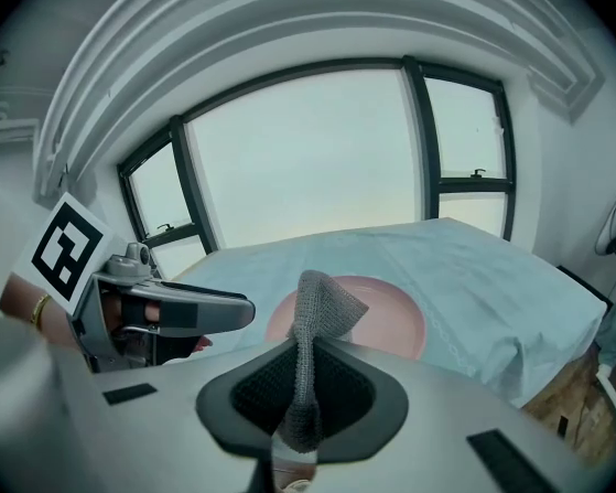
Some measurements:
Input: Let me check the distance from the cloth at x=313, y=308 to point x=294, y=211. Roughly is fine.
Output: It comes to 114 cm.
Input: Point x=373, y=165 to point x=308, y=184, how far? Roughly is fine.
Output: Just about 47 cm.
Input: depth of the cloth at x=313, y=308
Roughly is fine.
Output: It's about 10 cm away.
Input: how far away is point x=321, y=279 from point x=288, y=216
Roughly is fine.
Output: Just about 114 cm.
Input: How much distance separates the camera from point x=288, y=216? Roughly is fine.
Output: Estimated at 122 cm.
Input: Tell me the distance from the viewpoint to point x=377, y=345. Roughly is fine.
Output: Depth: 21 cm.
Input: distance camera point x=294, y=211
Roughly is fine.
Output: About 120 cm.
